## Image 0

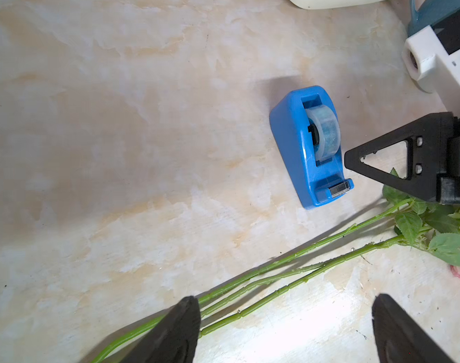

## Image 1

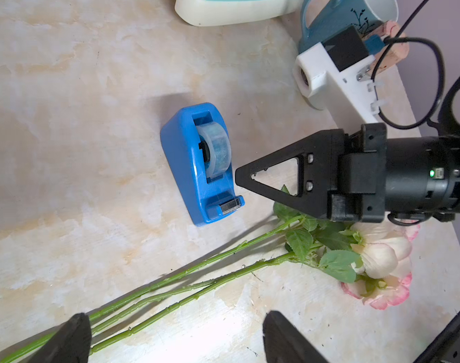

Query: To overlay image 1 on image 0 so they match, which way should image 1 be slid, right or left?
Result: right
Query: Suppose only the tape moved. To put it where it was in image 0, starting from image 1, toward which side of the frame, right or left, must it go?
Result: right
